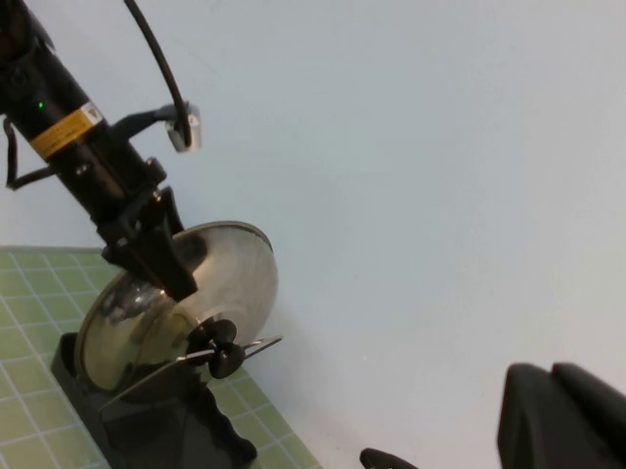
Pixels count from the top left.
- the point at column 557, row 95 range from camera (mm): 537
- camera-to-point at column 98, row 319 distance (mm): 495
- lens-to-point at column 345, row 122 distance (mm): 675
